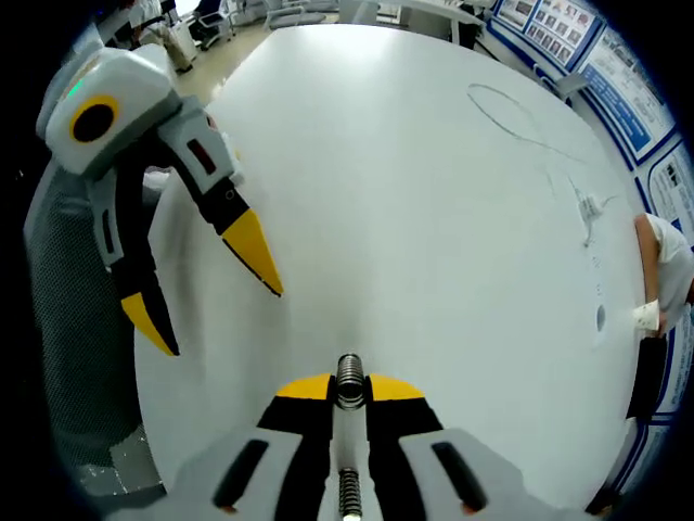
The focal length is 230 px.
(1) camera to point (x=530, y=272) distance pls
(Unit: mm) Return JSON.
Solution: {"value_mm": 184}
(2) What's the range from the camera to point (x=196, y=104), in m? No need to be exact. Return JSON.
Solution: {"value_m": 0.08}
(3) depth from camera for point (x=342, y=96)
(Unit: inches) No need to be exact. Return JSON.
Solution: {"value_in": 9}
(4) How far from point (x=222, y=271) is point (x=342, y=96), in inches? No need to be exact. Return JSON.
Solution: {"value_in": 10}
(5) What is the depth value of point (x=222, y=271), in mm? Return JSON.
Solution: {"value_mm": 169}
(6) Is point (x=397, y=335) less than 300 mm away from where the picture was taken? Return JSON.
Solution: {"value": true}
